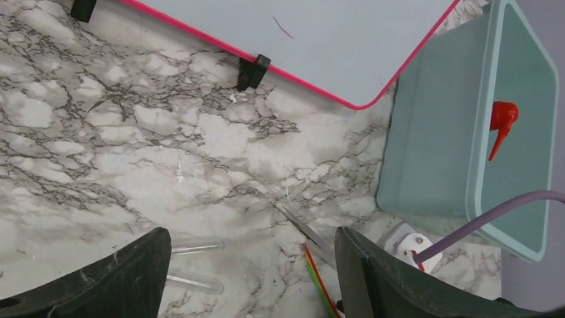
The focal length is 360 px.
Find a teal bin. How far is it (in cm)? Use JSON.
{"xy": [480, 64], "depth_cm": 40.8}
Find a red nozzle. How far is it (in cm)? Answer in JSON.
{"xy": [505, 110], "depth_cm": 41.2}
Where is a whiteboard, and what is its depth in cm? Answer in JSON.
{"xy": [340, 34], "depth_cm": 35.0}
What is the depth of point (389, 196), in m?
0.47
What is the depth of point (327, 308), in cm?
43.5
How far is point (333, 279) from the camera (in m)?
0.44
